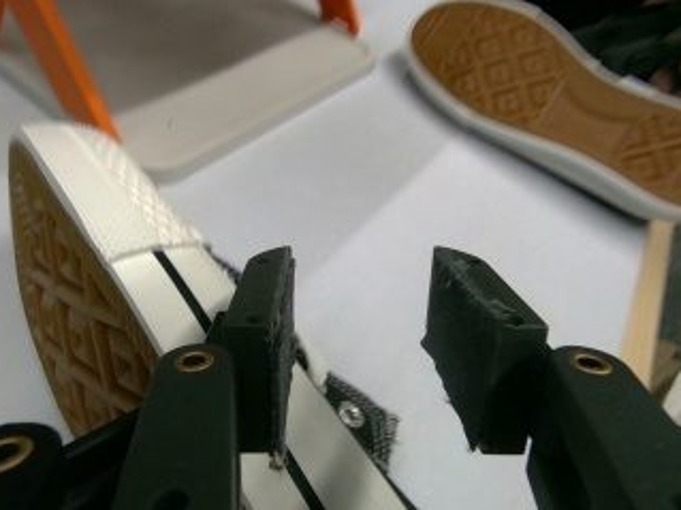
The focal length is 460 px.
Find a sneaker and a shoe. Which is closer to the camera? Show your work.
Sneaker: at (124, 282), depth ≈ 9.3 cm
Shoe: at (637, 146), depth ≈ 29.8 cm
Comparison: 9.3 < 29.8
Closer: sneaker
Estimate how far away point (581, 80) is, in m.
0.314
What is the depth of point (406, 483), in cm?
17.6
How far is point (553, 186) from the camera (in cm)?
32.9
